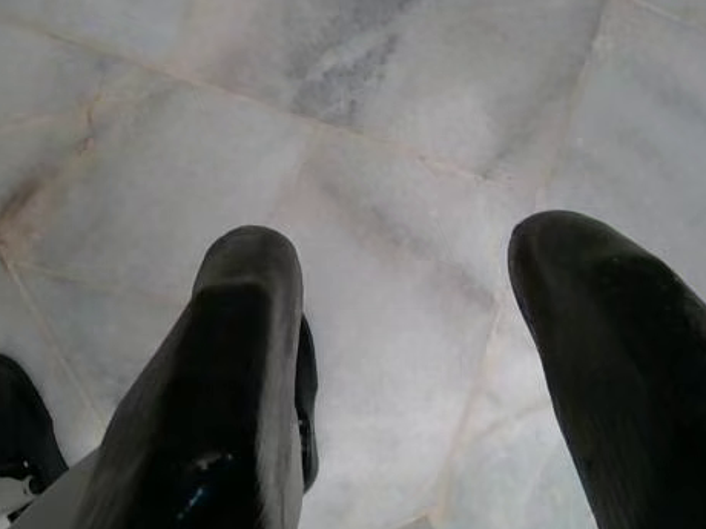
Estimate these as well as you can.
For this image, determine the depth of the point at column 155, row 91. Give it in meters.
Roughly 0.639 m
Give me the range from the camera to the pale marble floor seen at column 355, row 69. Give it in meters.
Roughly 0.650 m
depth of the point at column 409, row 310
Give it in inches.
Roughly 25.8 in
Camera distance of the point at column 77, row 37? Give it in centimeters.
Roughly 63.3 cm
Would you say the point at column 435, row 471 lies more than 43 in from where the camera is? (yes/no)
No
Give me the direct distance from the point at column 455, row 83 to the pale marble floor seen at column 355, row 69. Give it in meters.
Roughly 0.108 m
